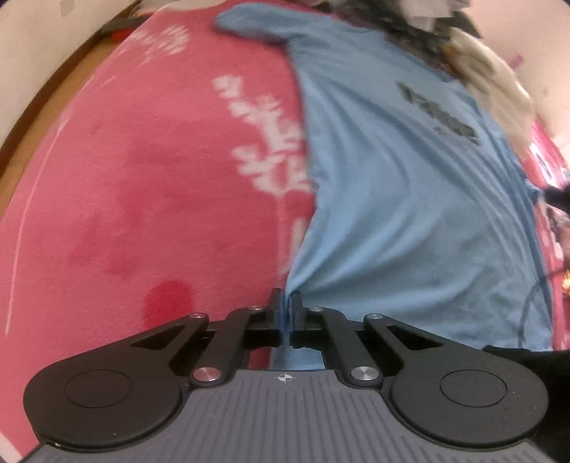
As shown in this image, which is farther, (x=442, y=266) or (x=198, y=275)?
(x=442, y=266)

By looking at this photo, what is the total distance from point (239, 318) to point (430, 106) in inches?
15.04

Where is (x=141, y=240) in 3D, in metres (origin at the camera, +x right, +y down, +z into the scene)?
(-0.092, 0.003, 0.149)

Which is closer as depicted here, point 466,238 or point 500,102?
point 466,238

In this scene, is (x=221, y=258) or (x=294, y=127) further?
(x=294, y=127)

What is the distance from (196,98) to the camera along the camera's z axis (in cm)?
19.7

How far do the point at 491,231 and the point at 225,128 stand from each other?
1.059 feet

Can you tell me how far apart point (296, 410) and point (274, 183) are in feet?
0.527

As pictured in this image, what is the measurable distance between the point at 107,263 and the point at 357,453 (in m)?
0.162

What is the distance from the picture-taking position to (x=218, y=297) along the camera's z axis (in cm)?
15.4

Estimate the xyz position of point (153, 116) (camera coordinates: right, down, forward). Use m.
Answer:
(-0.109, -0.095, 0.178)

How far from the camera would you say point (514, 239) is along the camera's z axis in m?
0.287

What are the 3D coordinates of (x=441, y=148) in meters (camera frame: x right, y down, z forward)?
(0.190, -0.109, 0.282)

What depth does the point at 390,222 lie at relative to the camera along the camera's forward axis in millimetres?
212

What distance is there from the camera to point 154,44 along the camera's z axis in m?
0.214

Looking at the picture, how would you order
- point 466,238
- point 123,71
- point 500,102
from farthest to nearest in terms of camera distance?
point 500,102
point 466,238
point 123,71

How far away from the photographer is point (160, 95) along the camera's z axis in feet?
0.616

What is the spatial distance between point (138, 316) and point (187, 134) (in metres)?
0.132

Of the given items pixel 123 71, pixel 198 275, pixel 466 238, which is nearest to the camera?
pixel 198 275

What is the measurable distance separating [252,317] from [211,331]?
1.7 centimetres

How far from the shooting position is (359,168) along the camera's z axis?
0.727 ft

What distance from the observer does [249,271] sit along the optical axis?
0.166m

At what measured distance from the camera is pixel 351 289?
0.599 feet
